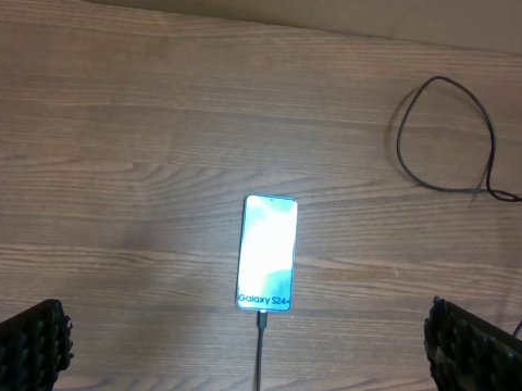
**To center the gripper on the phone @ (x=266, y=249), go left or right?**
Right.

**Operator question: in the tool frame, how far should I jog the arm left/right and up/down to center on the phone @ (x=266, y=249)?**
40 millimetres to the right and 212 millimetres down.

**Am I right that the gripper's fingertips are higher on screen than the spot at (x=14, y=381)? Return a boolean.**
True.

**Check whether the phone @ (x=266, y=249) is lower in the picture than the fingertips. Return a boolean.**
False.

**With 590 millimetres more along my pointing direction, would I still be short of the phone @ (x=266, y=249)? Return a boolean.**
False

